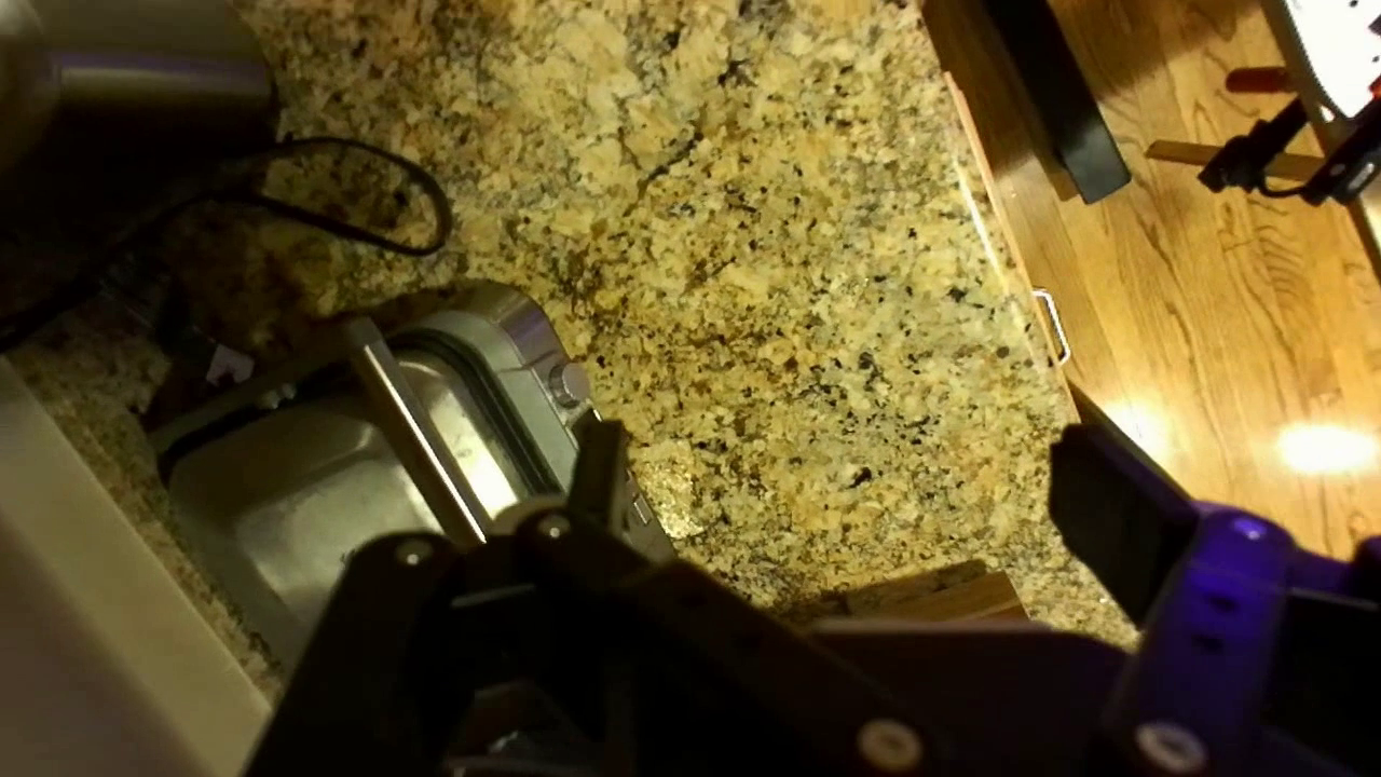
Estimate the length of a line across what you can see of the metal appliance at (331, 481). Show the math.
Physical size ≈ 28.8 cm
Edges: (202, 560), (559, 343)
Size in pixels = √((559 − 202)² + (560 − 343)²) = 418 px
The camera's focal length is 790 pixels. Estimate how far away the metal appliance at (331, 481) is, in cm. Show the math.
Distance = focal length × physical size / size in pixels = 790 × 28.8 / 418 = 54.4 cm
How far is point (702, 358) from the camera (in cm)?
61.5
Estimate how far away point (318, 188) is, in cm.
60.2
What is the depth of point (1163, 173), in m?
1.444
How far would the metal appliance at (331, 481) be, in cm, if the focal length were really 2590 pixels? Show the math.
Distance = focal length × physical size / size in pixels = 2590 × 28.8 / 418 = 178.4 cm
